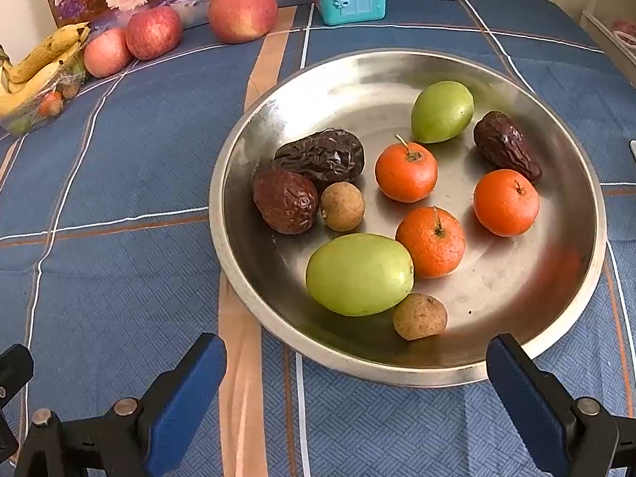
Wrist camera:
1. Suppose this photo were printed on window glass so it reads correctly from indoors. Seen from outdoors, is the small orange at pixel (505, 198) to the left or right of the green fruit at pixel (360, 274)? Format: JSON
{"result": "left"}
2. Would it be wrong to call the small tan fruit at pixel (420, 315) the larger one compared with the green fruit at pixel (360, 274)? Format: JSON
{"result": "yes"}
3. Tapping the small orange at pixel (505, 198) on its right side as the camera sees it: will that move the small orange at pixel (505, 198) away from the green fruit at pixel (360, 274)? Format: JSON
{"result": "no"}
4. If the small orange at pixel (505, 198) and the metal dish at pixel (529, 286) were each laid flat in a case, which would need the longer case, the metal dish at pixel (529, 286) or the small orange at pixel (505, 198)? Format: JSON
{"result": "the metal dish"}
